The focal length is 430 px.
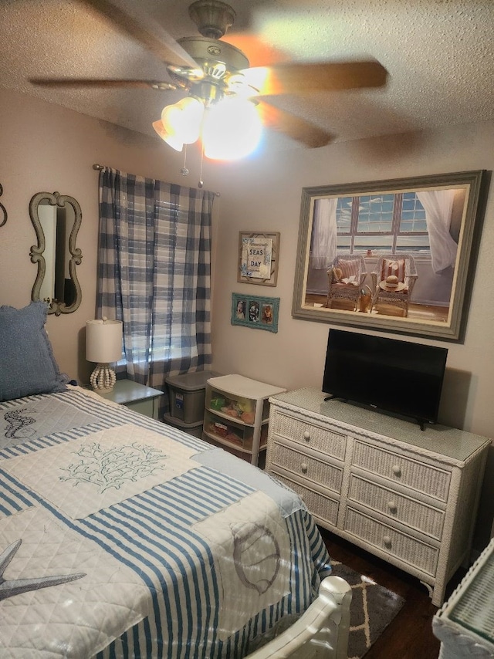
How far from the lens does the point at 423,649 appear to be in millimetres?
1826

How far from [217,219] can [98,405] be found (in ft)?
6.36

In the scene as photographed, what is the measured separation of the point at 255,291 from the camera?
3330 millimetres

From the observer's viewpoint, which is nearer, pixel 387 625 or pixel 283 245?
pixel 387 625

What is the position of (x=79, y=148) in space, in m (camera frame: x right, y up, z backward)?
(-1.04, 1.12, -2.68)

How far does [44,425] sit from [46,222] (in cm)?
133

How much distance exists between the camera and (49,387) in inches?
89.3

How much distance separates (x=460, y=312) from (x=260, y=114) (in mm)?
1519

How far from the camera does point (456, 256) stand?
232cm

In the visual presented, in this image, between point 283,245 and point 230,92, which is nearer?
point 230,92

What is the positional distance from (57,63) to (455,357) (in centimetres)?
244

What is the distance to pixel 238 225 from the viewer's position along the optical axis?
3.42 meters

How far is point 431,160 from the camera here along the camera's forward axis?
2422mm

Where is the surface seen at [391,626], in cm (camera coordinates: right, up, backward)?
(65, -132, -194)

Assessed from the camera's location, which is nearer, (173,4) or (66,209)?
(173,4)

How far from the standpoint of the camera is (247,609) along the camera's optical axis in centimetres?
126

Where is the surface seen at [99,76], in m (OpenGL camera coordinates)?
(-0.70, 1.19, -2.05)

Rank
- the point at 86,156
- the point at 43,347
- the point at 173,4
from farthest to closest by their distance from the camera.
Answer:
the point at 86,156, the point at 43,347, the point at 173,4

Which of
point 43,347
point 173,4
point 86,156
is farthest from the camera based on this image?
point 86,156

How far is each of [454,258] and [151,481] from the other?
190 cm

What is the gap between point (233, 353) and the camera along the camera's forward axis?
3523 mm

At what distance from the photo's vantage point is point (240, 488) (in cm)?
149

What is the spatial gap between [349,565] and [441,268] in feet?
5.51
